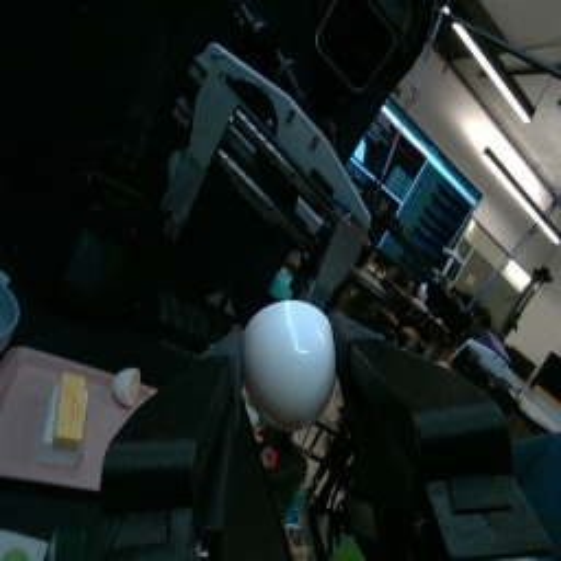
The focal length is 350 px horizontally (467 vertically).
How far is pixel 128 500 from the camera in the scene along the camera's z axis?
0.227 feet

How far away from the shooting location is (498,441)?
7.2 cm

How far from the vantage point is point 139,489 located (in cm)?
6.9

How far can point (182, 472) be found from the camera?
0.070m

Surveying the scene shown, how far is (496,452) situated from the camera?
0.072m
